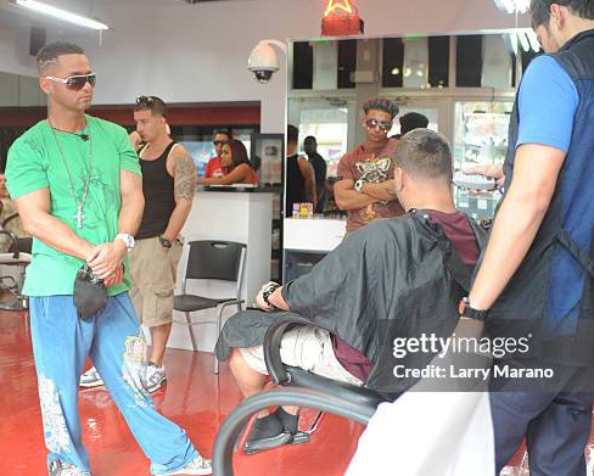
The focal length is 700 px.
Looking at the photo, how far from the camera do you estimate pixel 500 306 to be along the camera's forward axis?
149 cm

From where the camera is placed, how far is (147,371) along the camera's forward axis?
8.31 feet

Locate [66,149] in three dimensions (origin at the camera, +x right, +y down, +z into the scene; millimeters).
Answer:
(-778, -299, 2390)

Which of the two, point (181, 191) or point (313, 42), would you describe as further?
point (313, 42)

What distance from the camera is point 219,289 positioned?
4755 mm

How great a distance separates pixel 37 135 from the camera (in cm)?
235

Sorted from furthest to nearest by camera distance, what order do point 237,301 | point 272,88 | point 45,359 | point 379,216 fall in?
1. point 272,88
2. point 237,301
3. point 379,216
4. point 45,359

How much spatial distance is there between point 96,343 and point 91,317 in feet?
0.46

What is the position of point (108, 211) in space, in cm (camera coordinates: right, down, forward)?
(-66, -9, 247)

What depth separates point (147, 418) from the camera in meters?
2.59

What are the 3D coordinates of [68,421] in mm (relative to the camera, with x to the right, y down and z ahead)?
(-800, 644, 2457)

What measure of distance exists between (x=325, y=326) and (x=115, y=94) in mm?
8453

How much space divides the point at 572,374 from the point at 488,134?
3552 mm

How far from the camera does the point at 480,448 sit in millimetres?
997

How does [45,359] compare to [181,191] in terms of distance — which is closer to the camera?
[45,359]

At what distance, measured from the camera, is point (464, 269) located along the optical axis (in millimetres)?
2127

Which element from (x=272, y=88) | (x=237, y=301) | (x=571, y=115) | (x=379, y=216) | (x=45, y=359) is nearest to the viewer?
(x=571, y=115)

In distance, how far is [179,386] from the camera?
3928mm

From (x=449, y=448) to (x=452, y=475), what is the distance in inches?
3.0

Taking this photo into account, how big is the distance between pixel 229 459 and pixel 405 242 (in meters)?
0.90

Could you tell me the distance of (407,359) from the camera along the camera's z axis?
2156mm

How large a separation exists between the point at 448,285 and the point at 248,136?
817 cm

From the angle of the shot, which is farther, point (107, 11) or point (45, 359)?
point (107, 11)
